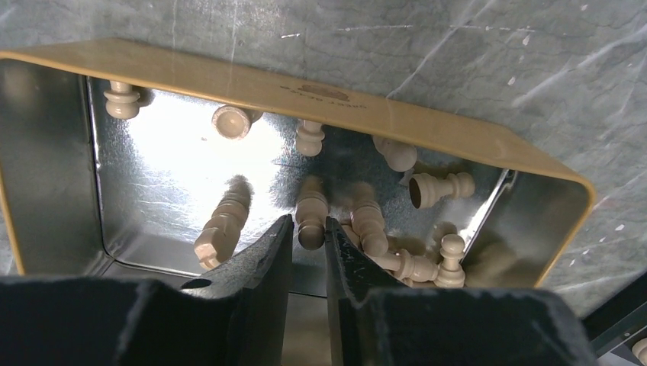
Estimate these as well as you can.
Comparing pixel x=566, y=216 and pixel x=138, y=210, the more distant object is pixel x=138, y=210.
Given pixel x=372, y=242 and pixel x=487, y=226, the farther one from the lens is pixel x=487, y=226.
From pixel x=399, y=268 to pixel x=138, y=210 it is 13.3 centimetres.
Seen from the camera, pixel x=90, y=62 lies at a depth of 9.1 centimetres.
The estimated distance from pixel x=487, y=226 to pixel x=372, y=242 is 6.6 centimetres.
Taking depth into account, pixel x=169, y=250 and pixel x=566, y=216 are 18.0 centimetres apart.
